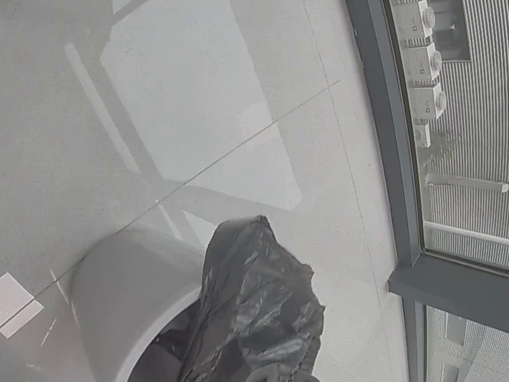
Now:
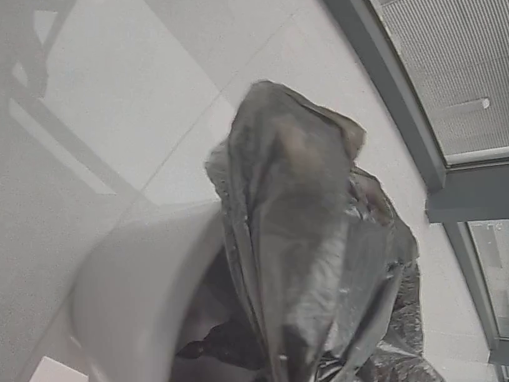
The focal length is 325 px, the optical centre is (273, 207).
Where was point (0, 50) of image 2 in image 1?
[78, 66]
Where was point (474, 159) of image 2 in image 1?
[456, 252]
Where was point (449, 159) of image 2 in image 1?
[431, 240]
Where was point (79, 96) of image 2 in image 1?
[129, 121]
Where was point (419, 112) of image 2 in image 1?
[415, 197]
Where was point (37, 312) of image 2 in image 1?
[47, 273]
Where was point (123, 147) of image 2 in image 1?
[151, 170]
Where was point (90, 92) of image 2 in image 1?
[138, 120]
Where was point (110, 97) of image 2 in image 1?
[153, 128]
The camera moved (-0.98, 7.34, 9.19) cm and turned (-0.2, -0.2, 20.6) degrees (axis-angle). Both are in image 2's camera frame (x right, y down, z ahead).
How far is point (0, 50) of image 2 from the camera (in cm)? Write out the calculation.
Same point in image 1: (78, 66)
Lens distortion: too large to triangulate
Depth by eye ≈ 23.1 cm
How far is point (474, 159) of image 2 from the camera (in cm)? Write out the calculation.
Same point in image 1: (456, 252)
Lens distortion: too large to triangulate
Depth by eye ≈ 84.0 cm
